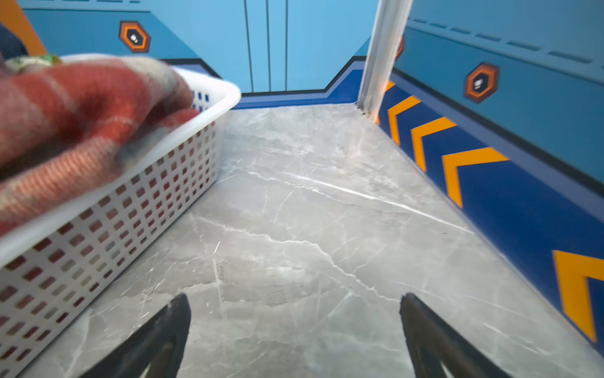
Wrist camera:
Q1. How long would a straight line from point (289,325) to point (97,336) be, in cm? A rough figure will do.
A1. 14 centimetres

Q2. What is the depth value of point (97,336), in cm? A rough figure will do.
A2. 16 centimetres

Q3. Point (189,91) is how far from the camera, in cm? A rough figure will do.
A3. 20 centimetres

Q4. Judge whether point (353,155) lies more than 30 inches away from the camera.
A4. no

